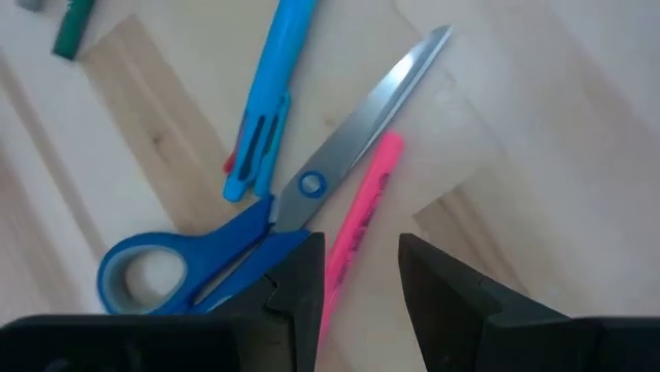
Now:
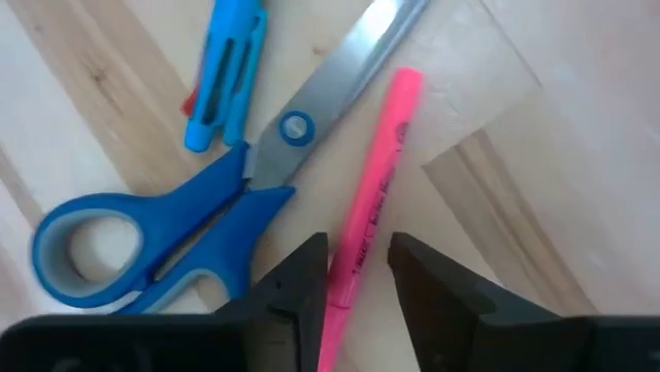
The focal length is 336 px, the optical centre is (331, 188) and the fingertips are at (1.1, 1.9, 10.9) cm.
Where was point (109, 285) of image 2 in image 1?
[157, 308]
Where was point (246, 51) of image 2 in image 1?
[274, 124]
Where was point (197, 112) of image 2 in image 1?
[234, 170]
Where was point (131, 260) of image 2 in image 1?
[176, 287]
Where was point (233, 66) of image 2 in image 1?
[263, 136]
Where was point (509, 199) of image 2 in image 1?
[484, 243]
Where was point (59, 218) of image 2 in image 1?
[119, 252]
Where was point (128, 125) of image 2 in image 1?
[178, 178]
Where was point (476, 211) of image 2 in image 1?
[457, 252]
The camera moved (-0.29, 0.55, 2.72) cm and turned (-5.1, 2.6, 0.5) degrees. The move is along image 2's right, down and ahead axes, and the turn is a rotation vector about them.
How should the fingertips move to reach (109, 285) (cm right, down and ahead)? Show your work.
In image 1: (157, 308)
Lens distortion: small
Corrected for the turn = (157, 308) rotated by (5.1, -2.6, -0.5) degrees = (143, 279)
Parallax in x = 143 − 109 = 34 px
Pixels from centre = 143 − 331 = -188 px
Depth = (focal length × move right − pixels from centre × move ahead) ÷ parallax = (336 × (-0.29) − (-188) × 2.72) ÷ 34 = (-97.44 − (-511.36)) ÷ 34 = 413.92 ÷ 34 = 12.2 cm
Right of the camera = (x − centre x) × depth ÷ focal length = (109 − 331) × 12.2 ÷ 336 = -8.1 cm
Down from the camera = (y − centre y) × depth ÷ focal length = (285 − 188) × 12.2 ÷ 336 = 3.5 cm
Offset = (right, down, depth) − fingertips = (-8.1, 3.5, 12.2) − (1.1, 1.9, 10.9) = (-9.2, 1.6, 1.3) cm
Would the fingertips close on that exact spot? no
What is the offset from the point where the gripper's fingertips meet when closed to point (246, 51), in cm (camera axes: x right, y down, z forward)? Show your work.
In image 1: (274, 124)
Lens distortion: small
Corrected for the turn = (274, 124) rotated by (5.1, -2.6, -0.5) degrees = (256, 92)
Parallax in y = 92 − 51 = 41 px
Pixels from centre = 92 − 188 = -96 px
Depth = (focal length × move down − pixels from centre × move ahead) ÷ parallax = (336 × 0.55 − (-96) × 2.72) ÷ 41 = (184.8 − (-261.12)) ÷ 41 = 445.92 ÷ 41 = 10.9 cm
Right of the camera = (x − centre x) × depth ÷ focal length = (246 − 331) × 10.9 ÷ 336 = -2.8 cm
Down from the camera = (y − centre y) × depth ÷ focal length = (51 − 188) × 10.9 ÷ 336 = -4.4 cm
Offset = (right, down, depth) − fingertips = (-2.8, -4.4, 10.9) − (1.1, 1.9, 10.9) = (-3.9, -6.3, 0.0) cm
Would the fingertips close on that exact spot? no
